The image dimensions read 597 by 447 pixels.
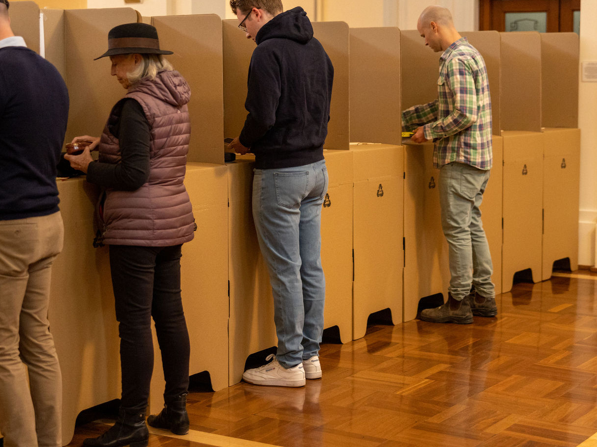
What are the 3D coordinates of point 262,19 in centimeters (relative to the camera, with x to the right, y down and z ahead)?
(-14, -76, 383)

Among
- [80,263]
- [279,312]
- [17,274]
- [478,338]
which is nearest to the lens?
[17,274]

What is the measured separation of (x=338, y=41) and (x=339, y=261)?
39.4 inches

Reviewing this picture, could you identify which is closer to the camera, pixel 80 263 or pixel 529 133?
pixel 80 263

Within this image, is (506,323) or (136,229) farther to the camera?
(506,323)

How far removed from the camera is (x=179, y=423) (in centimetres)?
346

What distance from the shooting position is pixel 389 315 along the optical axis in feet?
16.9

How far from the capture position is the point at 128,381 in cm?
331

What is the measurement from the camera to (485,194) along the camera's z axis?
562 centimetres

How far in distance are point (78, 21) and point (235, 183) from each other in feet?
2.86

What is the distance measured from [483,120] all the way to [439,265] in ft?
2.90

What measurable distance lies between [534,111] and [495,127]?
48 cm

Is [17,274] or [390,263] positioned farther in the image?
[390,263]

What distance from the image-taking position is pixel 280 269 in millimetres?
3971

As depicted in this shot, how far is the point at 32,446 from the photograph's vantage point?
2.92m

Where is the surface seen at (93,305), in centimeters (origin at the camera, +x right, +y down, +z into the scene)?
(-69, 28, 345)

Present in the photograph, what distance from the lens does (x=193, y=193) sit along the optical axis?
3.76 meters

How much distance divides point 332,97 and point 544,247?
7.10ft

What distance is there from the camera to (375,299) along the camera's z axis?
197 inches

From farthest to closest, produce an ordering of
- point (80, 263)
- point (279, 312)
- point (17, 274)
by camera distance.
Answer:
point (279, 312)
point (80, 263)
point (17, 274)

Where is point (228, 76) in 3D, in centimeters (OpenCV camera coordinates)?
(-29, -61, 428)

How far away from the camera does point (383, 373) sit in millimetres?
4261

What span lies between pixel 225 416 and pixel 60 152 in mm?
1238
